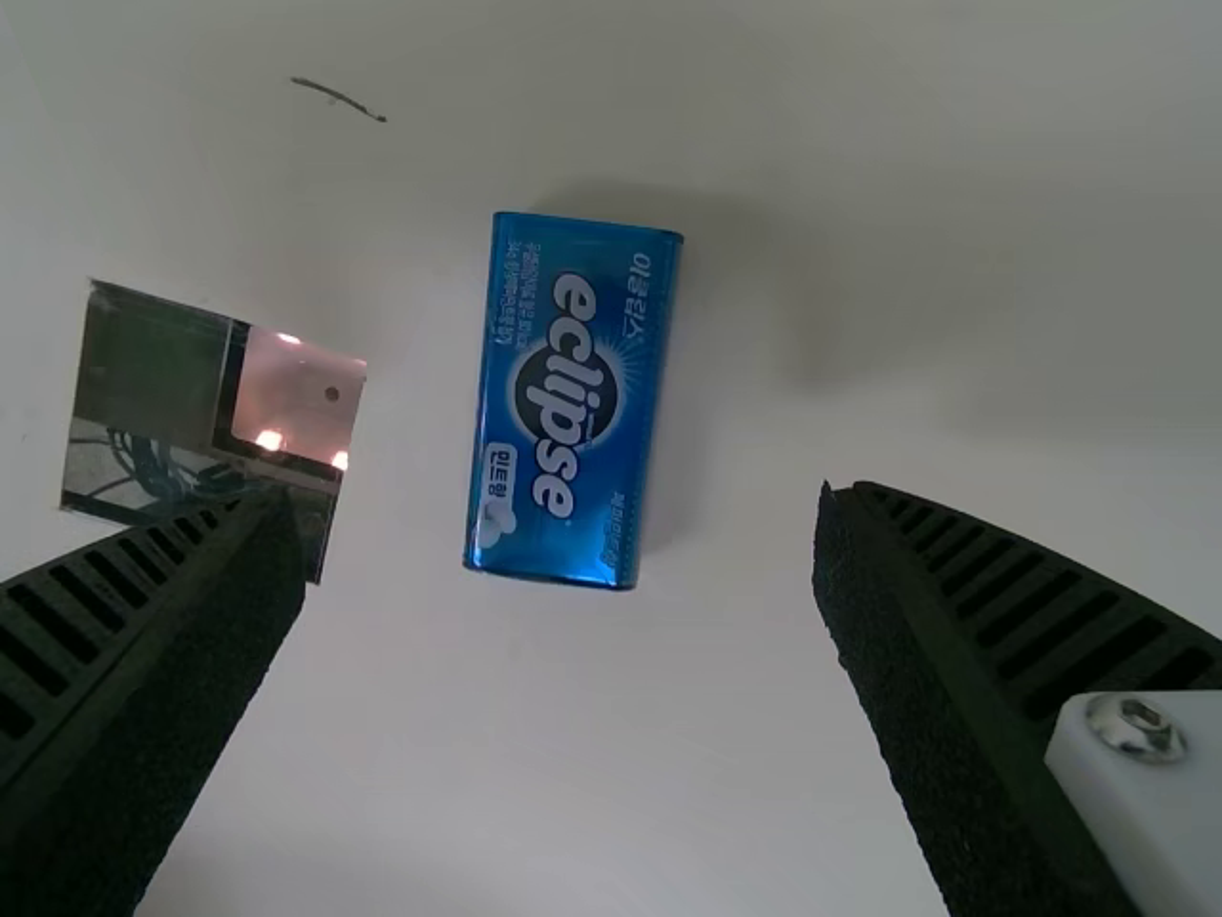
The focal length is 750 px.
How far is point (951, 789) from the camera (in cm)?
7.1
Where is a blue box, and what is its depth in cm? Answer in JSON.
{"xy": [579, 287], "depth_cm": 15.3}
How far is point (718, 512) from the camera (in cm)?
18.3
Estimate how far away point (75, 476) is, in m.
0.195
